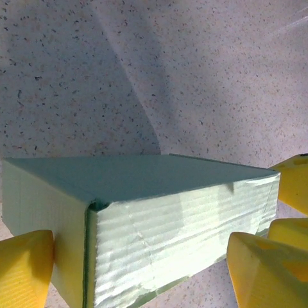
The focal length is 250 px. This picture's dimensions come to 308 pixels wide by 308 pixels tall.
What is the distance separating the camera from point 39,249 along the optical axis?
78mm

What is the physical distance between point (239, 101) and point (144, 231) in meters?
0.293

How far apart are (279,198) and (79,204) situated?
0.525 feet

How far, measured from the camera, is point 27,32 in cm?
18.0

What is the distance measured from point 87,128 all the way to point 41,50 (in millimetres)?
68

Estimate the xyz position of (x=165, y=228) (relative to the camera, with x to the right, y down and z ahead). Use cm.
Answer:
(0.4, 2.8, 9.6)

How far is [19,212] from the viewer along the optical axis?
0.399 ft

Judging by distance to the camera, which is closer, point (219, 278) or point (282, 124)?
point (219, 278)

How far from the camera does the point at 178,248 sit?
0.338 ft

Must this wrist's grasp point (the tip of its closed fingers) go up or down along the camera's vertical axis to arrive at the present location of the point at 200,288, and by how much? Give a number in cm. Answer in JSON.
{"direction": "down", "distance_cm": 11.1}

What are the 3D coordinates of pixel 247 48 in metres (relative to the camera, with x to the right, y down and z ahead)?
(0.133, -0.149, 0.361)

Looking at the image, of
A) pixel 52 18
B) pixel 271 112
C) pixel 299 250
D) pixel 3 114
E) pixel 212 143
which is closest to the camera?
pixel 299 250

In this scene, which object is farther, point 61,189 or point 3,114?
point 3,114

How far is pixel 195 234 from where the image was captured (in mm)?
111

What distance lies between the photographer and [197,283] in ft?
0.882

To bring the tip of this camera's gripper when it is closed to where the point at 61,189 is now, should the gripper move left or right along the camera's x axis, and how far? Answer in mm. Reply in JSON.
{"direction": "left", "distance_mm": 29}

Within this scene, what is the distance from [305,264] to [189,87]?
23.5cm

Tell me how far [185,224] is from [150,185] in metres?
0.022

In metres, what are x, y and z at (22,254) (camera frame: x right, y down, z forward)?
(-0.038, 0.029, 0.069)

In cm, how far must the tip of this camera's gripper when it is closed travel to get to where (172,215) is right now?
1.6

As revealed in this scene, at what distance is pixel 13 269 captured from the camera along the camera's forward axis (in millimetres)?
62

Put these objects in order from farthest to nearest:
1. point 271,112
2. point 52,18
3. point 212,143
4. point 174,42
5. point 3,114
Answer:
point 271,112
point 212,143
point 174,42
point 52,18
point 3,114

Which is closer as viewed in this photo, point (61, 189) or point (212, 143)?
point (61, 189)

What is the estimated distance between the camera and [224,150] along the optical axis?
0.312 m

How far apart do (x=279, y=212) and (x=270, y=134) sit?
0.384 feet

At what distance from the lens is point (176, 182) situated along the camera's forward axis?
0.117m

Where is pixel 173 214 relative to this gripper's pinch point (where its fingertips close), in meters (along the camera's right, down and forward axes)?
(0.012, -0.011, 0.005)
